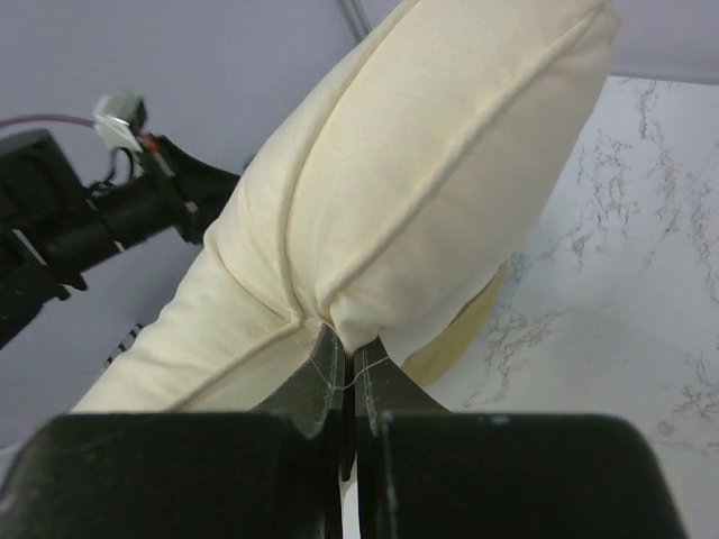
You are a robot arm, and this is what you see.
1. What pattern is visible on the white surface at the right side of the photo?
The surface has a marble-like pattern of irregular grey veins.
2. How far back from the lens is point <292, 162>?
13.6 cm
3. Given point <44, 364> and point <296, 280>, return the one closer to the camera.
point <296, 280>
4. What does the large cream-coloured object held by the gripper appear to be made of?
Soft fabric with stuffing
5. The pillow located at <416, 192> and point <64, 143>: how much farther off is the second one?
49.5 cm
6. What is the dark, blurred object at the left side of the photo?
It is a black robotic arm.
